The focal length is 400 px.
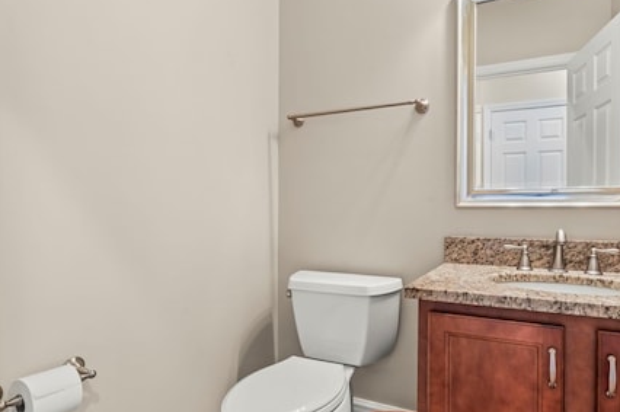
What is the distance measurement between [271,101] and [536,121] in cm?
117

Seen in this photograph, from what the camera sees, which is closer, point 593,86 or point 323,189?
point 593,86

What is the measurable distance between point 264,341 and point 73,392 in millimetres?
918

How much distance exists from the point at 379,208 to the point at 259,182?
56 cm

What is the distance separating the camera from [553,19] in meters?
1.43

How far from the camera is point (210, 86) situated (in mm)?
1647

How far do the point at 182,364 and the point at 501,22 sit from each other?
69.5 inches

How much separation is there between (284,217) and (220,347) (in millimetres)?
650

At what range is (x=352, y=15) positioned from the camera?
182 cm

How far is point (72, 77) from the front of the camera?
121cm

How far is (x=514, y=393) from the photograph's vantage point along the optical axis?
3.05 ft

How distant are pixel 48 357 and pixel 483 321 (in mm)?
1155

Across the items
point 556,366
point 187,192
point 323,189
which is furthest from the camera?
point 323,189

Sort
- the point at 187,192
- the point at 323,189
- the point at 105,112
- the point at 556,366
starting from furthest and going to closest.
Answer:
1. the point at 323,189
2. the point at 187,192
3. the point at 105,112
4. the point at 556,366

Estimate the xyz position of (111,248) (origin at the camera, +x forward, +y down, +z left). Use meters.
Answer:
(1.31, 0.13, 0.60)

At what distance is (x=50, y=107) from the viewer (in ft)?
3.82

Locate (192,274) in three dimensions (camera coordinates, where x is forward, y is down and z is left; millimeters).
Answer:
(1561, 261, 429)

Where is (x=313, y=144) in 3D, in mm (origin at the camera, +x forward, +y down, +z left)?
(1906, -282, -28)

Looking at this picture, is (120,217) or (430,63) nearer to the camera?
(120,217)

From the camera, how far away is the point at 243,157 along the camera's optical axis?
181 centimetres

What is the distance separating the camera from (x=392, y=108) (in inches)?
67.2

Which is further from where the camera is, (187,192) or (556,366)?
(187,192)

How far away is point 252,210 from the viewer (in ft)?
6.07
